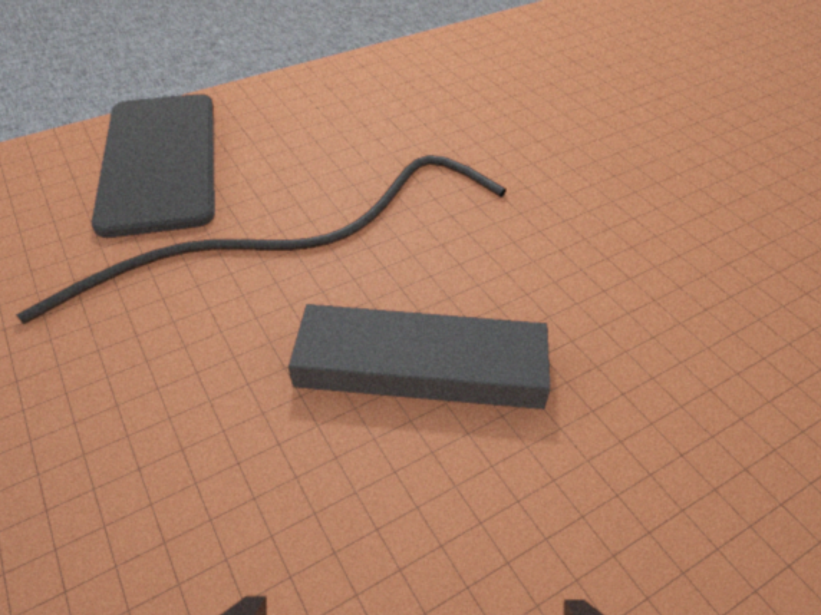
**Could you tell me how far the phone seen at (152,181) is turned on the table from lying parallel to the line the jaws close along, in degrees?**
78

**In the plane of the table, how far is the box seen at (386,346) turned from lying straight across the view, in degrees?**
6

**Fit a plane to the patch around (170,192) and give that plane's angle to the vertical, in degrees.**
90

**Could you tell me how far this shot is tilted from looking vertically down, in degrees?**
43

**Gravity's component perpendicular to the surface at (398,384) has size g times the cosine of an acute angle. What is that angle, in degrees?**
90

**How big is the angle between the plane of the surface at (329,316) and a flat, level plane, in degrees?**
0

